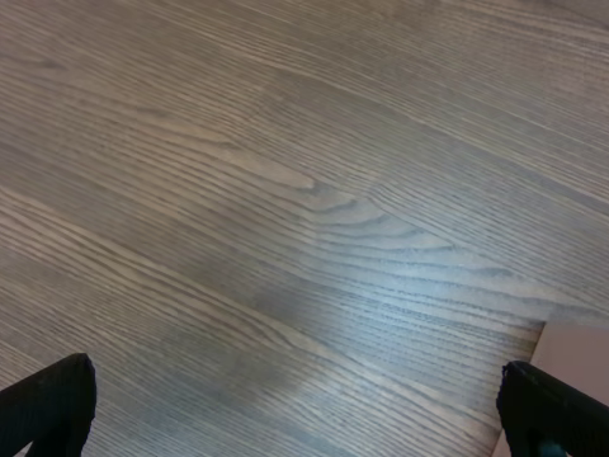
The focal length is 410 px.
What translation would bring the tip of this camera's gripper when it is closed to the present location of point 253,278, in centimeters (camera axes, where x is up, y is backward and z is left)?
(-0.8, -25.3, 4.2)

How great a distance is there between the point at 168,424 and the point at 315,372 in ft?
0.414

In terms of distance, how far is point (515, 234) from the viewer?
35.8 cm

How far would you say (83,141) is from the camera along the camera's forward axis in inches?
14.26

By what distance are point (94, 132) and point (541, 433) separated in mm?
388

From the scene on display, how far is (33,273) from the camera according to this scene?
34.5 centimetres

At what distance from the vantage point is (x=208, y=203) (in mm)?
357

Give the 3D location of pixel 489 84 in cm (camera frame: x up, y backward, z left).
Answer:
(13.2, -37.8, -16.9)

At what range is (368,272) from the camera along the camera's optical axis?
0.351m

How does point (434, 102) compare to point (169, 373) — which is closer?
point (169, 373)

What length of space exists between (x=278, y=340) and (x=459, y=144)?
0.234 metres

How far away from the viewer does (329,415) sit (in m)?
0.334

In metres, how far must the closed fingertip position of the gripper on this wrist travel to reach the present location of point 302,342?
0.254

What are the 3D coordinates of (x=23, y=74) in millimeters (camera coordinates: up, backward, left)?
(140, -370, 256)

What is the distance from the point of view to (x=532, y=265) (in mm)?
355

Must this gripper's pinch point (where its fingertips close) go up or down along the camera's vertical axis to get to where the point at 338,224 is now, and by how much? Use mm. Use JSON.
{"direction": "up", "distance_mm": 38}

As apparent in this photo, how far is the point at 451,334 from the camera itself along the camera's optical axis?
0.345m

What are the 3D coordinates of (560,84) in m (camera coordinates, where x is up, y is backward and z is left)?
(0.133, -0.379, -0.236)

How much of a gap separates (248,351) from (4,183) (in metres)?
0.258

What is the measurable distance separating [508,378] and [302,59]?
0.346m

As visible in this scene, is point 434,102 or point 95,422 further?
point 434,102

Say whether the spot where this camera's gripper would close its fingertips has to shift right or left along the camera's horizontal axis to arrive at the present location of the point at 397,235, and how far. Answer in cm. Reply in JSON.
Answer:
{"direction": "right", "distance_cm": 8.2}

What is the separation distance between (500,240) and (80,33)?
1.389 ft

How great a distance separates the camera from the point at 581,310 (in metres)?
0.350
